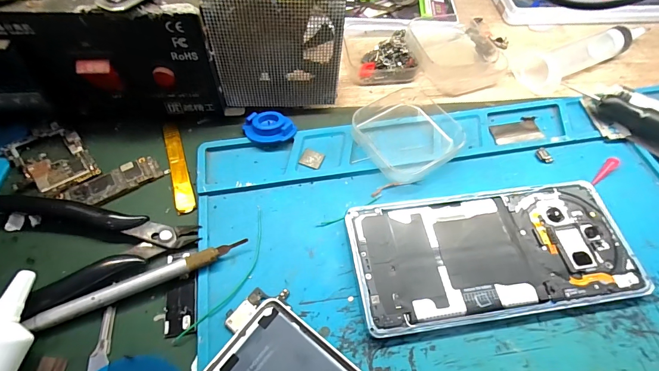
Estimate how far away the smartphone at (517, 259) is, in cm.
20.2
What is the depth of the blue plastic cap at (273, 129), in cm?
24.1
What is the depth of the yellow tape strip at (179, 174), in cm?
22.9
